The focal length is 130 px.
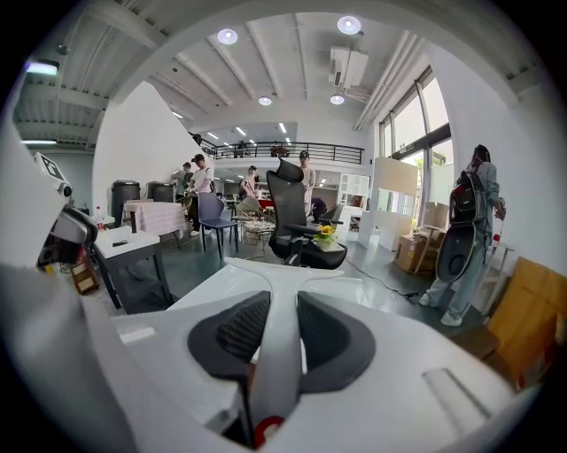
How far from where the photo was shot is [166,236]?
6.414 ft

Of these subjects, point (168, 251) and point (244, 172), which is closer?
point (168, 251)

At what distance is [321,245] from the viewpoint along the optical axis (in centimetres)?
101.2

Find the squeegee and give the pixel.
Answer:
(273, 297)

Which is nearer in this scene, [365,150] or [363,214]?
[363,214]

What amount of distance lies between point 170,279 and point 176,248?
2.886 ft

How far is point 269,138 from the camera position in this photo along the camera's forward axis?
5.788 meters

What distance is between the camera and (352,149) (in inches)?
207.24

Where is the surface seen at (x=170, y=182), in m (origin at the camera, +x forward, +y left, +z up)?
(2.982, 3.224, 1.197)

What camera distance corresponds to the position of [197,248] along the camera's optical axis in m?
1.809

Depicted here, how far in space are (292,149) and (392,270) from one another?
19.437ft

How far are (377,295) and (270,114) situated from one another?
7.289m

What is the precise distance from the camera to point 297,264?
506mm

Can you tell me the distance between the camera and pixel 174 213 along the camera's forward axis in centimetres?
150.8

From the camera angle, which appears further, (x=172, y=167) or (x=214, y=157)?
(x=214, y=157)

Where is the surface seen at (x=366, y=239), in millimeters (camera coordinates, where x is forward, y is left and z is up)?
(2669, -1777, -311)

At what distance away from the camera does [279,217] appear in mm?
1010

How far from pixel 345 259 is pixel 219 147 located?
7626 millimetres
